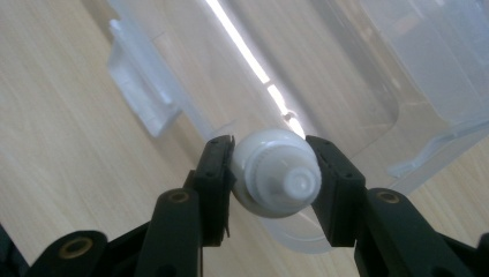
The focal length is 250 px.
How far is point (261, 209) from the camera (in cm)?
8.3
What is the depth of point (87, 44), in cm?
24.5
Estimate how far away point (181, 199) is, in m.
0.071
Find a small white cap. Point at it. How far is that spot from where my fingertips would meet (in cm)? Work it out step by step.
Where the fingertips would meet: pixel (263, 153), depth ≈ 11.2 cm
Small white cap: pixel (277, 173), depth ≈ 7.6 cm
Ahead = object depth - fingertip depth = 7.6 - 11.2 = -3.6 cm
Right of the fingertips ≈ 0.1 cm
Down from the fingertips ≈ 0.4 cm
Straight-line distance = √(ahead² + right² + down²) = √((-3.6)² + 0.1² + 0.4²) = 3.6 cm
